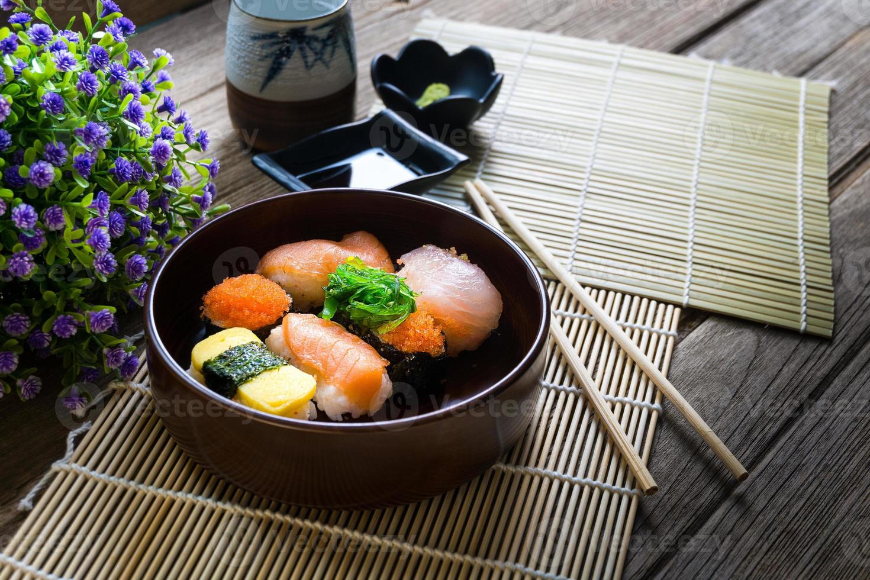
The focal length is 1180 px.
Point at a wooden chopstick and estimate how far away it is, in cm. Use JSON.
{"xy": [583, 379], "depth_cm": 54.0}
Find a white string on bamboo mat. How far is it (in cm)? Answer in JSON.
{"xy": [801, 202], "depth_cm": 65.9}
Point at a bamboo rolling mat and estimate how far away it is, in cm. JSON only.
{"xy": [659, 171], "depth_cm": 67.9}
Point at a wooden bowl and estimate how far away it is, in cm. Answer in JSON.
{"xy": [410, 418], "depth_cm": 44.7}
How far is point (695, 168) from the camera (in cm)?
68.3
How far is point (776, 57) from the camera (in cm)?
79.4
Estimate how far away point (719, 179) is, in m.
0.68
